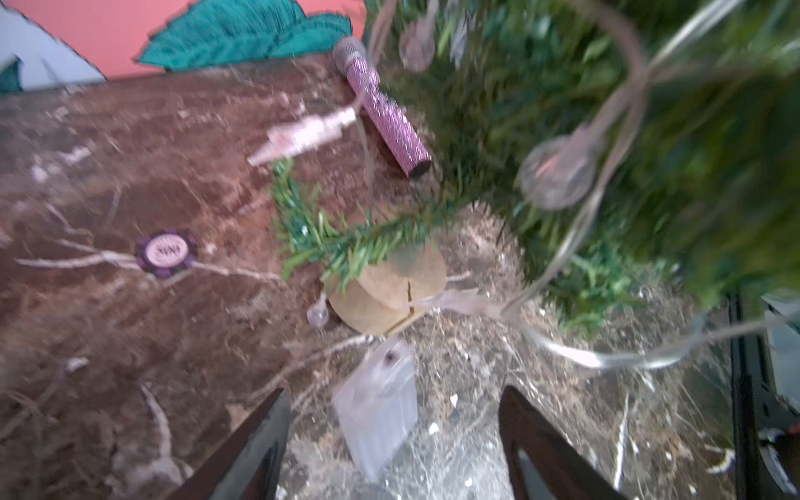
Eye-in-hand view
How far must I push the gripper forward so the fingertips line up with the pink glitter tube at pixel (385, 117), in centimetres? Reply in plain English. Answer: Projected onto the approach axis, the distance from the fingertips to the pink glitter tube at pixel (385, 117) comes to 33.3 centimetres.
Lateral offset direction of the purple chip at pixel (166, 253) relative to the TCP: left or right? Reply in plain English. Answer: Compared with the jaws, the purple chip at pixel (166, 253) is off to the left.
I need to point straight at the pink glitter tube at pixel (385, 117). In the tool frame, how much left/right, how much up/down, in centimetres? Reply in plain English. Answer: To center the pink glitter tube at pixel (385, 117) on the tool axis, the gripper moves 0.9 centimetres to the left and 5.9 centimetres up.
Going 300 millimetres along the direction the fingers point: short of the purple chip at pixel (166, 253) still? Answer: No
